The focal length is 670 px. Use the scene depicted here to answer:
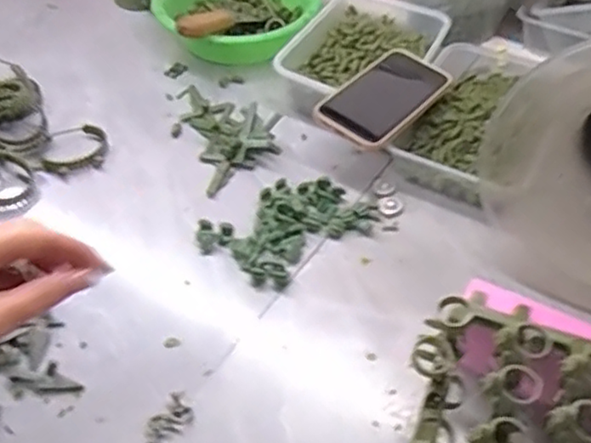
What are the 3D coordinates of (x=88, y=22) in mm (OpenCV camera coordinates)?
(-272, -262, 875)

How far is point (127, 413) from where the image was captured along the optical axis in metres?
0.504

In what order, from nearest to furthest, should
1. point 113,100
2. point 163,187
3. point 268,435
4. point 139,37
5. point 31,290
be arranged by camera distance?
1. point 31,290
2. point 268,435
3. point 163,187
4. point 113,100
5. point 139,37

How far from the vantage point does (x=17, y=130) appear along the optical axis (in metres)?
0.730

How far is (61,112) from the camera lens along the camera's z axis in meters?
0.733

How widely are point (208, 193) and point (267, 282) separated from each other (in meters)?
0.125

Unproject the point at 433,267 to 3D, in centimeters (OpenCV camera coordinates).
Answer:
(12.1, 4.0, 58.8)

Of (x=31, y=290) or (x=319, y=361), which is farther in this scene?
(x=319, y=361)

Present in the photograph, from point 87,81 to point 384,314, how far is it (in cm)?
45.4

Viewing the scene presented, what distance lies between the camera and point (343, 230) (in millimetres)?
621

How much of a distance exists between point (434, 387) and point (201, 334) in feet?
0.668

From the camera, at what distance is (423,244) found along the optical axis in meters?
0.607

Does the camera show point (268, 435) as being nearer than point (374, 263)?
Yes

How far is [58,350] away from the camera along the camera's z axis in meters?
0.545

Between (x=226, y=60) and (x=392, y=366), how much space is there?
42.7 centimetres

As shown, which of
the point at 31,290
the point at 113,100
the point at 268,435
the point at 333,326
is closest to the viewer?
the point at 31,290

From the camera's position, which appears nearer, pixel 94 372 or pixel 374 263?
pixel 94 372

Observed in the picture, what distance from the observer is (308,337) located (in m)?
0.548

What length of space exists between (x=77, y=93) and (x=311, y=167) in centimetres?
28.8

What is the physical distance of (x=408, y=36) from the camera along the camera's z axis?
0.772 metres

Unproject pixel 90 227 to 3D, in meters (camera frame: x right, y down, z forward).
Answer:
(-0.188, 0.005, 0.626)

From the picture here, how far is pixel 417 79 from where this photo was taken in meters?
0.883

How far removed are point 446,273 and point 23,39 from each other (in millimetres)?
637
